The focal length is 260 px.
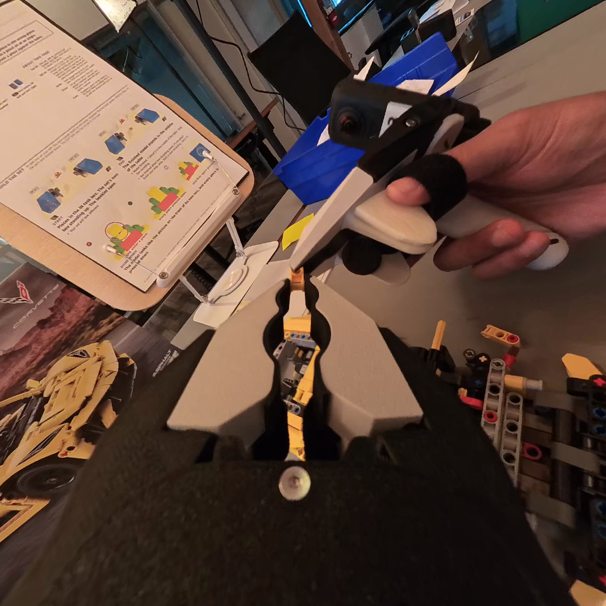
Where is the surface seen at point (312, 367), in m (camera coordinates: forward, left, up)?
(0.191, -0.007, -0.047)

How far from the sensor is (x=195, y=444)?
60 mm

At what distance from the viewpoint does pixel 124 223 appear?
0.40m

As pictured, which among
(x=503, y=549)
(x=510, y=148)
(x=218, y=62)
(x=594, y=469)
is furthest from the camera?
(x=218, y=62)

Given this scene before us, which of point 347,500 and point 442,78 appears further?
point 442,78

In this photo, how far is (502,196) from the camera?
6.54 inches

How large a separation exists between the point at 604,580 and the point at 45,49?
0.79 m

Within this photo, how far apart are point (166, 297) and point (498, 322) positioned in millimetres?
4062

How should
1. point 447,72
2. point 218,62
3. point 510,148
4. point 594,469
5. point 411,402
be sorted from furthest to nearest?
point 218,62 > point 447,72 > point 510,148 > point 594,469 > point 411,402

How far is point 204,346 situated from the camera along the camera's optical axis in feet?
0.29

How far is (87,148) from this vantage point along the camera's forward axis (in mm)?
395

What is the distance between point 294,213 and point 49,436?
56.8 centimetres

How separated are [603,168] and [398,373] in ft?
0.54

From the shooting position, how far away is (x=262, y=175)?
4418 mm

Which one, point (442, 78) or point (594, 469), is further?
point (442, 78)

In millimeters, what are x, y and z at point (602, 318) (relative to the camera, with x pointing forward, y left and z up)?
(162, -185, -10)

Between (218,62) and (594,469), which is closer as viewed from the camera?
(594,469)

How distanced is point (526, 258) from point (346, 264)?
0.340ft

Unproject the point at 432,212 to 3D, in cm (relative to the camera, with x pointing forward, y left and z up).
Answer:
(14.7, -7.3, 5.1)

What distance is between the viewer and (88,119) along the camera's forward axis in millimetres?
403

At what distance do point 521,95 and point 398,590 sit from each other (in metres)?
0.53

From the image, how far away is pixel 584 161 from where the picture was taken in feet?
0.43

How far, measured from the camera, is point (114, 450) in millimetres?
58
